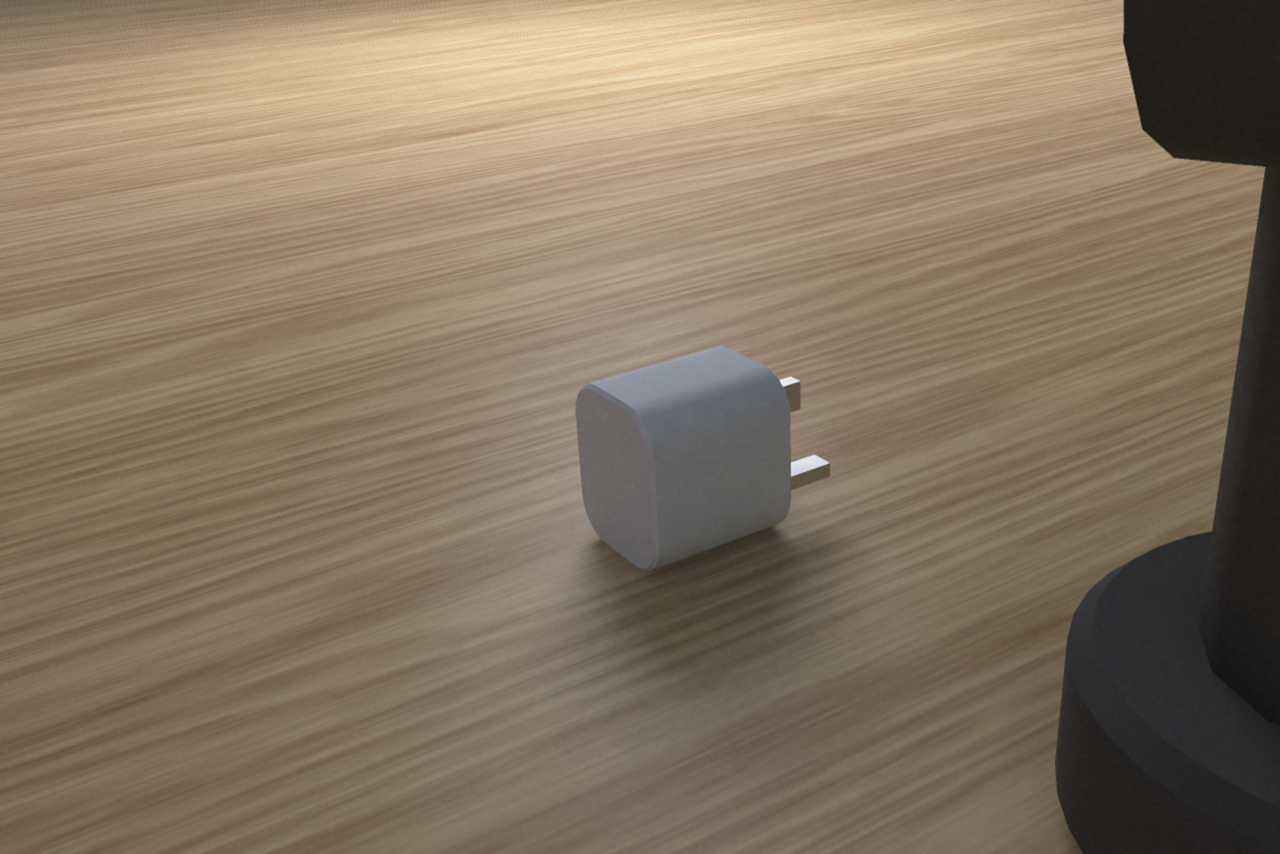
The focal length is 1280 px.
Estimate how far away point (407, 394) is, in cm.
42.8
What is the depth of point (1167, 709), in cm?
20.0
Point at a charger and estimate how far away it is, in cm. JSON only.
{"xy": [688, 455], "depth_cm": 30.0}
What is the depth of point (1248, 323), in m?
0.194
